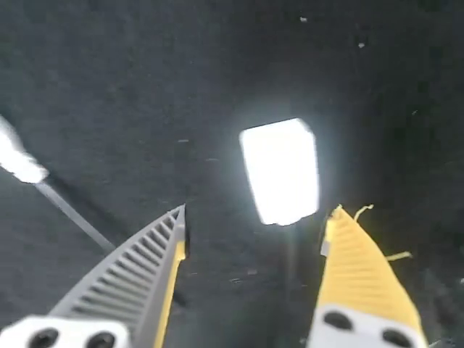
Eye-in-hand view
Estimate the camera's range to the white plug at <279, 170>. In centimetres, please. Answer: Around 17.1 cm.
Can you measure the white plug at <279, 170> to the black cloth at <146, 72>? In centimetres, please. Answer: About 8.1 cm apart.
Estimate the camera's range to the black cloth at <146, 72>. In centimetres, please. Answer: Its depth is about 14.5 cm.
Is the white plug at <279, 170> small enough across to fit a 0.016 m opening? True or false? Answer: false
